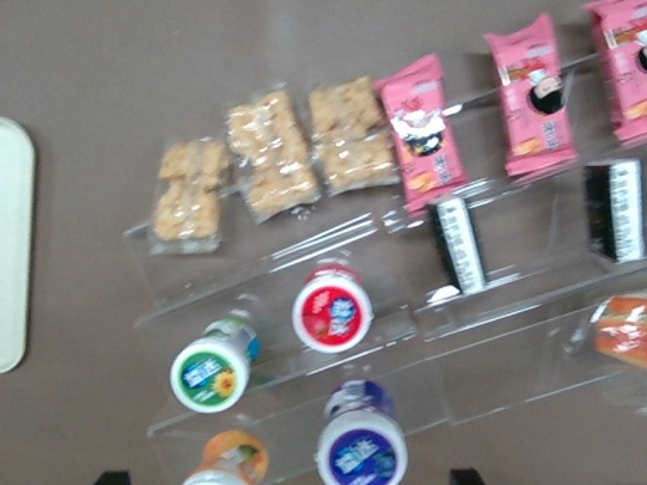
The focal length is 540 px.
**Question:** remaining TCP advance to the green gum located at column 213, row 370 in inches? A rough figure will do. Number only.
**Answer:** 10

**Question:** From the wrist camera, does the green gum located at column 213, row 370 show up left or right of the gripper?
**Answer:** left

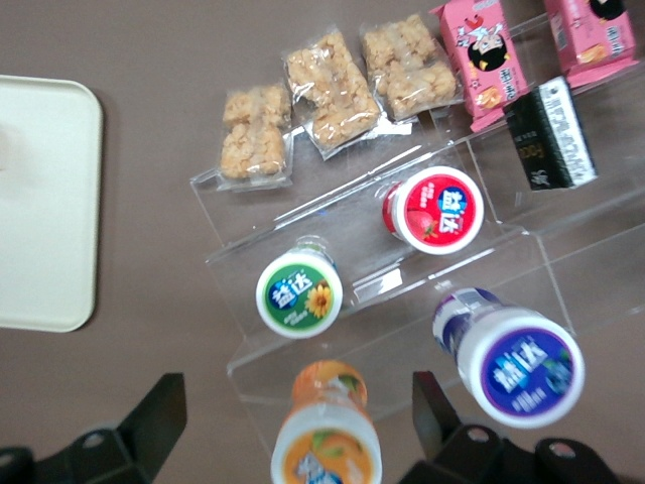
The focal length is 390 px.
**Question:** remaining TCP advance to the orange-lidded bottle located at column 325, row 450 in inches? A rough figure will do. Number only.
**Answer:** 1

